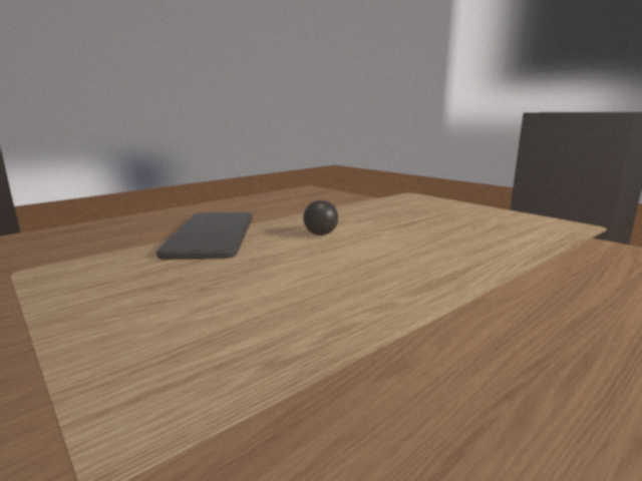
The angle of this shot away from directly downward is 72°.
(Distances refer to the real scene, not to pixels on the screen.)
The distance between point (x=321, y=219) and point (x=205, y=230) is 129 mm.
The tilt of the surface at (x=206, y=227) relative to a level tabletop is 0°.
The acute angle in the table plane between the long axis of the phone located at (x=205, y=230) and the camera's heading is 3°.
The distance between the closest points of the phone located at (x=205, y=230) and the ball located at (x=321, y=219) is 65 mm.
